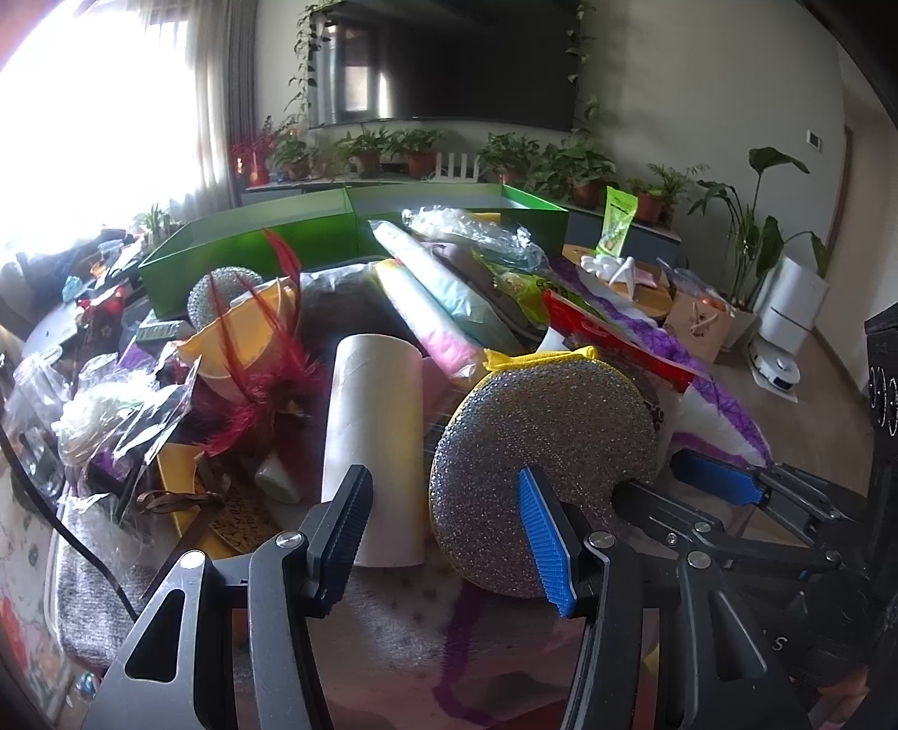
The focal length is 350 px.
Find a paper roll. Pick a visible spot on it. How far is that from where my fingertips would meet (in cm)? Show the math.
Where the fingertips would meet: at (446, 474), depth ~ 13.1 cm
Paper roll: at (375, 416), depth ~ 13.7 cm
Ahead = object depth - fingertip depth = 13.7 - 13.1 = 0.6 cm
Right of the fingertips ~ -2.8 cm
Down from the fingertips ~ -2.1 cm
Total distance = sqrt(ahead**2 + right**2 + down**2) = sqrt(0.6**2 + (-2.8)**2 + (-2.1)**2) = 3.6 cm
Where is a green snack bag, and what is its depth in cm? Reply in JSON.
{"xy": [622, 204], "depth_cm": 68.1}
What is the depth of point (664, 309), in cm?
61.9
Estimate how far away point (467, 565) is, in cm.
12.3
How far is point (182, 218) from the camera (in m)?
1.79
